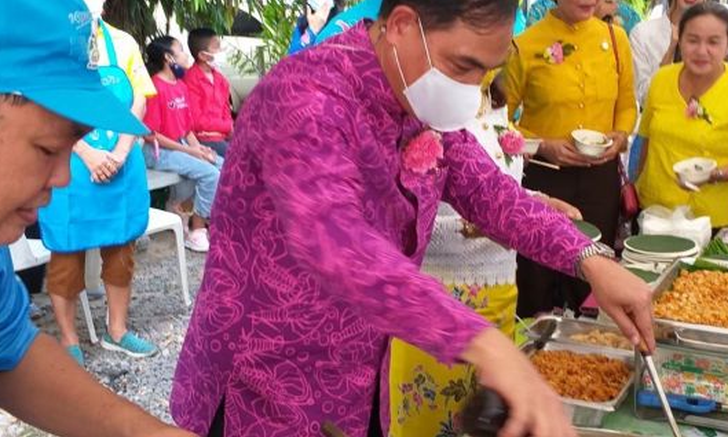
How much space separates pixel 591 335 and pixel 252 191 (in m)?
1.19

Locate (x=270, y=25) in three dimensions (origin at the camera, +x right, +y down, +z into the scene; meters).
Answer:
(-0.88, -1.81, 8.34)

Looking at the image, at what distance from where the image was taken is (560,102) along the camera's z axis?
3.76 m

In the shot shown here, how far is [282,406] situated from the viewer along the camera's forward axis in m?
1.49

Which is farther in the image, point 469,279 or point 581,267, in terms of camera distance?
point 469,279

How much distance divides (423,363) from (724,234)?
1.44 meters

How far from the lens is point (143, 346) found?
442 cm

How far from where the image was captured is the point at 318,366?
1.48 metres

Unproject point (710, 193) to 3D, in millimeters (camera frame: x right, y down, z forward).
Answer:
(1350, -99, 3504)

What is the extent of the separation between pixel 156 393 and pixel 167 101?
9.67 ft

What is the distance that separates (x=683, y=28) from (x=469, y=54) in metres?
2.54

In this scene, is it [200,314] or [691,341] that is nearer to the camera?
[200,314]

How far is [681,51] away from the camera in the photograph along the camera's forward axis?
3639 mm

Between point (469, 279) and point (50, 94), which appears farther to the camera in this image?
point (469, 279)

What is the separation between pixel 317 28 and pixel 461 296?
4.05 m

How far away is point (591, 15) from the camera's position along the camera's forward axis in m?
3.83

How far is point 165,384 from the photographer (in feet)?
13.4

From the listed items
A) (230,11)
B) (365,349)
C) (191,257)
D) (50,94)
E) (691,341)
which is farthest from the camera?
(230,11)

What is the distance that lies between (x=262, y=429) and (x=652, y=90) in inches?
109

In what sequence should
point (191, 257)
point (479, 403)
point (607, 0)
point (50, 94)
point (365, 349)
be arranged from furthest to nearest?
1. point (191, 257)
2. point (607, 0)
3. point (365, 349)
4. point (479, 403)
5. point (50, 94)

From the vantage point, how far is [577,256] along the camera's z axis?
170 cm

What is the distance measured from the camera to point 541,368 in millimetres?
2089

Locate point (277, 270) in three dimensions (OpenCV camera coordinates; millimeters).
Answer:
(-139, 83, 1423)
